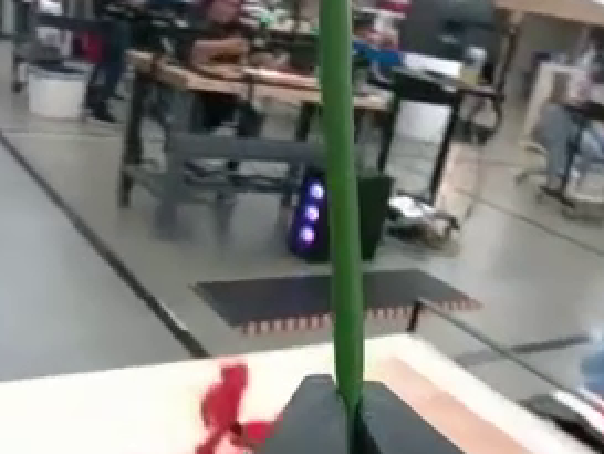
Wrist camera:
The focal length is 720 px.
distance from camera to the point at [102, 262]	308.8 centimetres
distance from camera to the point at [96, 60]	491.9 centimetres
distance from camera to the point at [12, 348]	228.4 centimetres
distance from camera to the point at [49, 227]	331.4 centimetres
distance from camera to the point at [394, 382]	53.1 centimetres
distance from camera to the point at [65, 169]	410.4 centimetres
